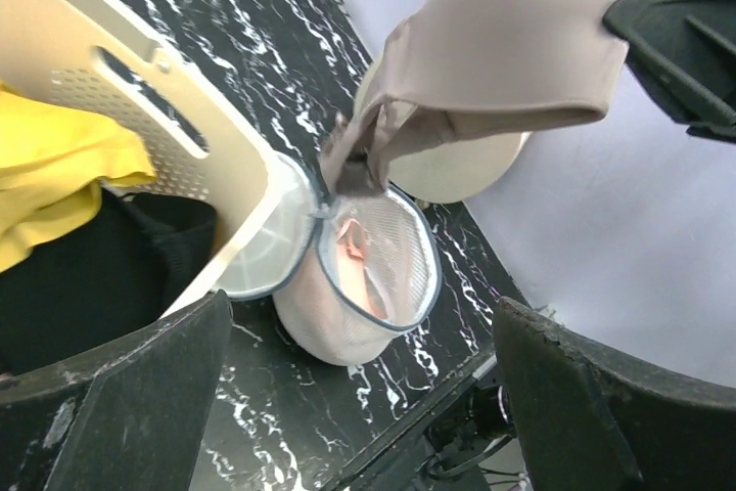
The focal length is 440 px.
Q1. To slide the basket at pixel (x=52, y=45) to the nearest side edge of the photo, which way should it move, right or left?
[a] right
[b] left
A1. b

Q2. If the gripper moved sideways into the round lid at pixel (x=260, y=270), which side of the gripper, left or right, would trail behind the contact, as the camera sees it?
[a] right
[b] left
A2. a

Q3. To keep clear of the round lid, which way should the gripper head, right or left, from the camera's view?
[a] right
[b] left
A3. a

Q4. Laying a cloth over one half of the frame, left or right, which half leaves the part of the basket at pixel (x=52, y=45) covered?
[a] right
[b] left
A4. b

